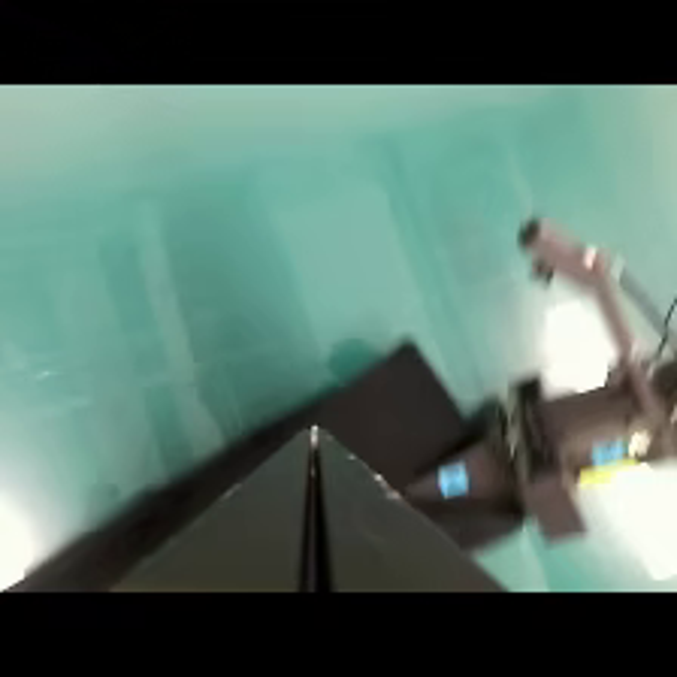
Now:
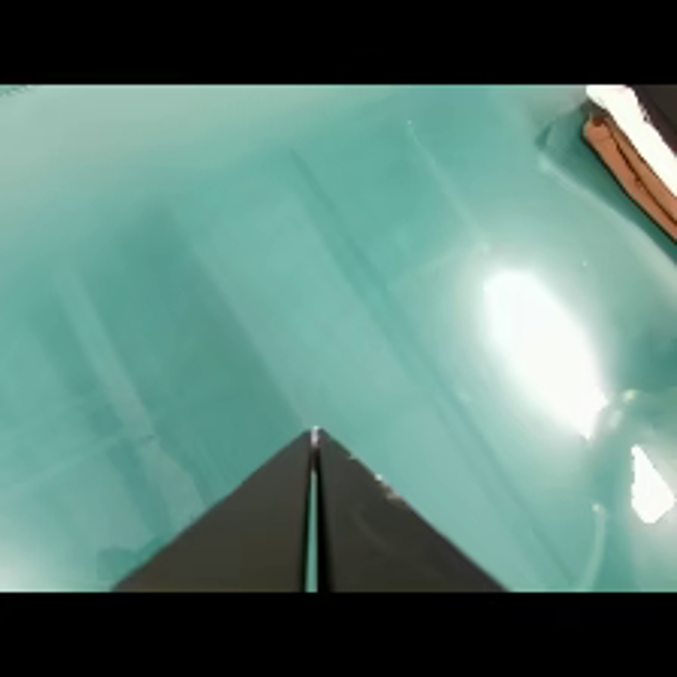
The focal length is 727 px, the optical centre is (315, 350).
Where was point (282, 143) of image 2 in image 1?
[482, 137]
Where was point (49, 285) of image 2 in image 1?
[254, 230]
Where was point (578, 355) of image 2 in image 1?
out of view
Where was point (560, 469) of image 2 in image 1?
out of view
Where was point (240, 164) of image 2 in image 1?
[440, 150]
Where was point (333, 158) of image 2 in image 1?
[527, 161]
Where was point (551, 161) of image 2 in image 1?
out of view
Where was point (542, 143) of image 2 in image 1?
out of view
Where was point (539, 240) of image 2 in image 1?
out of view
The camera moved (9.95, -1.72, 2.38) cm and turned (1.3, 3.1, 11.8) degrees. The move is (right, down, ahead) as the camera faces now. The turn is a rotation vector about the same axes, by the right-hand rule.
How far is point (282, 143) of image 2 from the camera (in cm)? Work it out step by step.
In image 1: (482, 137)
Lens distortion: small
Corrected for the turn = (482, 137) rotated by (-1.3, -3.1, -11.8) degrees = (396, 131)
Disparity in x = 396 - 282 = 114 px
Pixels from centre = 396 - 315 = 81 px
Depth = (focal length · move right - pixels from centre · move ahead) / disparity = (727 · 9.95 - 81 · 2.38) / 114 = (7233.65 - 192.78) / 114 = 7040.87 / 114 = 61.8 cm
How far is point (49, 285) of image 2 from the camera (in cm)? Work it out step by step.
In image 1: (254, 230)
Lens distortion: small
Corrected for the turn = (254, 230) rotated by (-1.3, -3.1, -11.8) degrees = (193, 265)
Disparity in x = 193 - 49 = 144 px
Pixels from centre = 193 - 315 = -122 px
Depth = (focal length · move right - pixels from centre · move ahead) / disparity = (727 · 9.95 - (-122) · 2.38) / 144 = (7233.65 - (-290.36)) / 144 = 7524.01 / 144 = 52.3 cm
